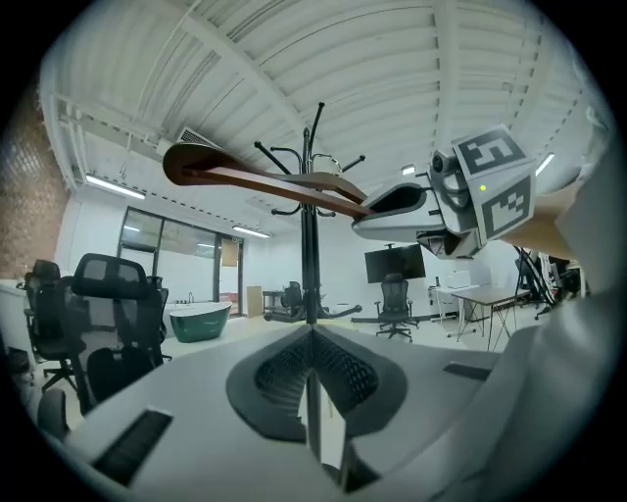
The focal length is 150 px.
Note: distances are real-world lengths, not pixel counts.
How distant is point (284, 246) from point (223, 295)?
163.91 inches

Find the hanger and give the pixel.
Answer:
[265, 181]

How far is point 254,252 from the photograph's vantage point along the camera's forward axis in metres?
8.425

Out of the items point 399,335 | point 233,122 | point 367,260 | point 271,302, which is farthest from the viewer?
point 271,302

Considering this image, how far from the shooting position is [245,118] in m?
2.227

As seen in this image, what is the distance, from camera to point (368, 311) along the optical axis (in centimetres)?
573.8

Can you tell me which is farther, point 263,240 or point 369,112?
point 263,240

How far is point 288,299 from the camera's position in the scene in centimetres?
456.4

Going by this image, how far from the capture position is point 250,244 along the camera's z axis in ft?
27.665

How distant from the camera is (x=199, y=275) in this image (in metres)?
5.803

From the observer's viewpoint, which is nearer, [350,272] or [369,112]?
[369,112]

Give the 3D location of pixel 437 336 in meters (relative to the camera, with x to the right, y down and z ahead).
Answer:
(3.455, 2.574, 3.212)

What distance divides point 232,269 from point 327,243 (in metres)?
5.320

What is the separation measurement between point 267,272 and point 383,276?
20.512 ft

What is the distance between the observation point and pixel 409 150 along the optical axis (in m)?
3.156

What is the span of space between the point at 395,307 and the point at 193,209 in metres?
8.817

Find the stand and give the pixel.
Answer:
[312,226]

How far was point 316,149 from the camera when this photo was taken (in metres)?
3.063

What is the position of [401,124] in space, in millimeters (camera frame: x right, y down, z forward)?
(1847, -2704, 2463)
